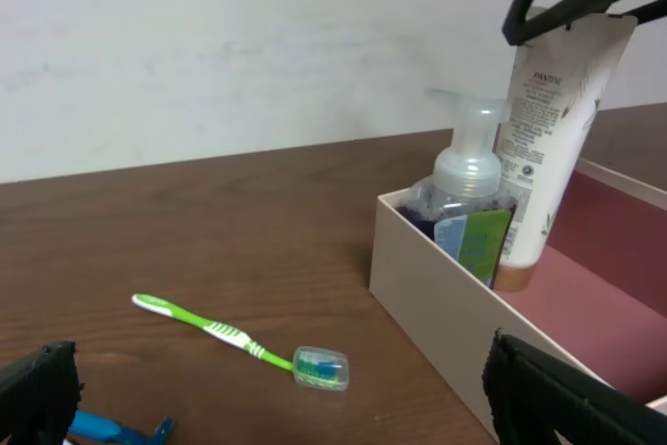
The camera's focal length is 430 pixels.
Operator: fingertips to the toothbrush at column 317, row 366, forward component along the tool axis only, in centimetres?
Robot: Around 13.4 cm
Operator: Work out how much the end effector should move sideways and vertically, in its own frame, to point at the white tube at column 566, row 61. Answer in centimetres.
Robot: 18.2 cm right, then 3.9 cm up
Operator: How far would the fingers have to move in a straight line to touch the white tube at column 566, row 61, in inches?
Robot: Around 10.9 in
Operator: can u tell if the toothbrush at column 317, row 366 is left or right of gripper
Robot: Right
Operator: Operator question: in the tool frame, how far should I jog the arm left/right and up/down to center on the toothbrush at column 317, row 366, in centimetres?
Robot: 3.0 cm right, then 14.3 cm down
